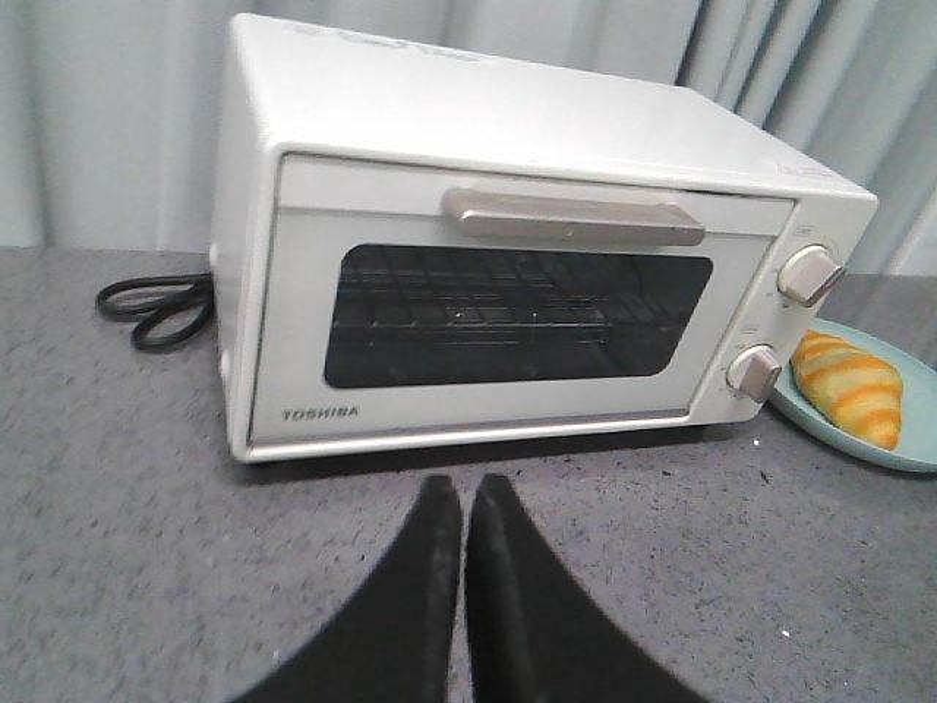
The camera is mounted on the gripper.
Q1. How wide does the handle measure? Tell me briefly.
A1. 2.1 cm or so.

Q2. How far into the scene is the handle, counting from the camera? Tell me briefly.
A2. 33.9 cm, roughly.

